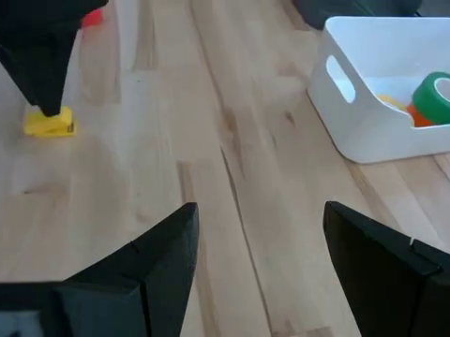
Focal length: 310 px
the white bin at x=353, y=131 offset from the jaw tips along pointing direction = 7.1 inches
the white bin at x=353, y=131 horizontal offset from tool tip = Right: 3.7 inches
